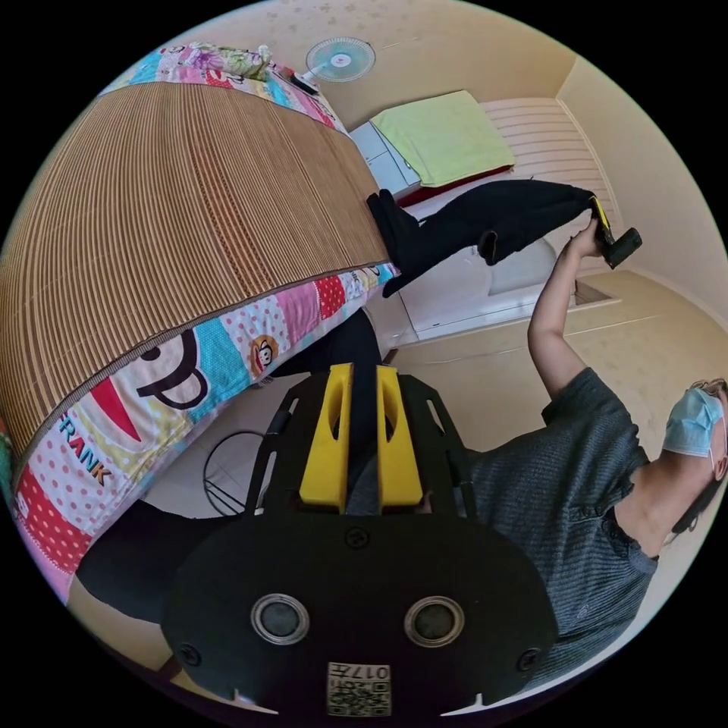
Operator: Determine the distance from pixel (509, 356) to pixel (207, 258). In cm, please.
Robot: 152.7 centimetres
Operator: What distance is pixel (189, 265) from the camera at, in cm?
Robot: 23.4 centimetres
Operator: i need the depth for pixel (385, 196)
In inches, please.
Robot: 30.8 inches
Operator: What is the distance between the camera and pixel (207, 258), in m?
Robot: 0.263 metres
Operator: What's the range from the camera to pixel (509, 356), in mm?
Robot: 1211 millimetres
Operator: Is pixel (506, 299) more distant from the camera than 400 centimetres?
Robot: No
